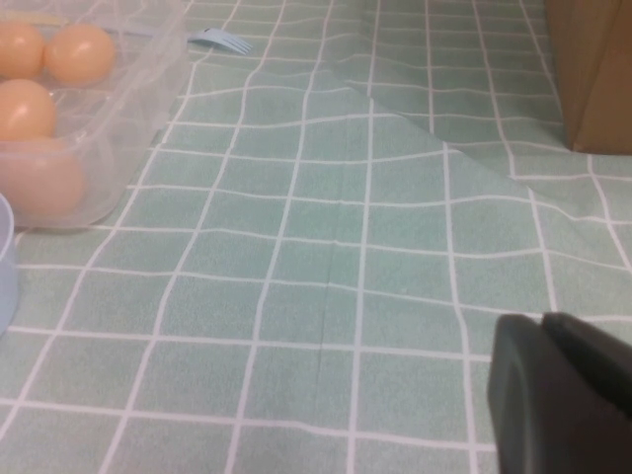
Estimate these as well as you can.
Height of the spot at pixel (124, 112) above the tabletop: 5 cm
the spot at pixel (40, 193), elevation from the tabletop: 3 cm
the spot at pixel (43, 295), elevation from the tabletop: 0 cm
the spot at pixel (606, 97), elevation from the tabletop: 4 cm
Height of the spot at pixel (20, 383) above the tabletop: 0 cm
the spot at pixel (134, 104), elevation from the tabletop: 5 cm
